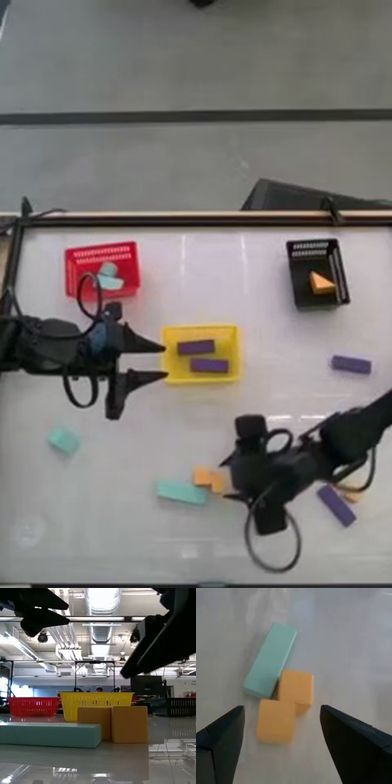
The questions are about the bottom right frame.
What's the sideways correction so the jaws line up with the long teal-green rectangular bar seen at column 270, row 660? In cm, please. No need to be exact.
1 cm to the left.

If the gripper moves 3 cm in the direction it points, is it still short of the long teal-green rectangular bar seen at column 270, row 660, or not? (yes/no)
Yes.

